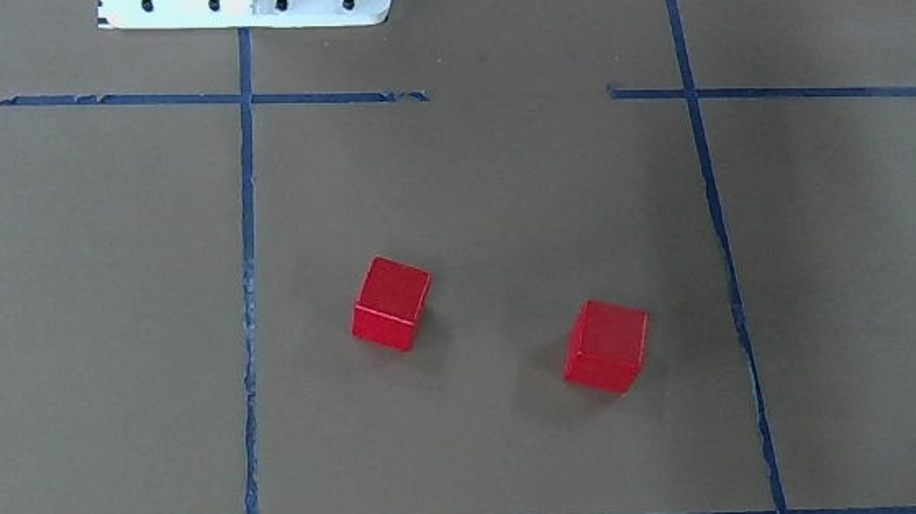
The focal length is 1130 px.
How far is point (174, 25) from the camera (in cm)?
101.7
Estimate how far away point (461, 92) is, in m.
1.012
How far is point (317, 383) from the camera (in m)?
0.887
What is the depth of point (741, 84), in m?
1.025
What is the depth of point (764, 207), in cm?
97.4
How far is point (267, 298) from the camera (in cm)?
91.8
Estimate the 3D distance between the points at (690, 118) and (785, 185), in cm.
10.2
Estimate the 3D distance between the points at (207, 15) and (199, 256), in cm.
24.7
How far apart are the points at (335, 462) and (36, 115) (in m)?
0.409
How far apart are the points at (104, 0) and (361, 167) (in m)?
0.288
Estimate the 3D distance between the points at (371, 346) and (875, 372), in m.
0.410
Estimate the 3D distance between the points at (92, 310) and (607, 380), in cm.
41.1
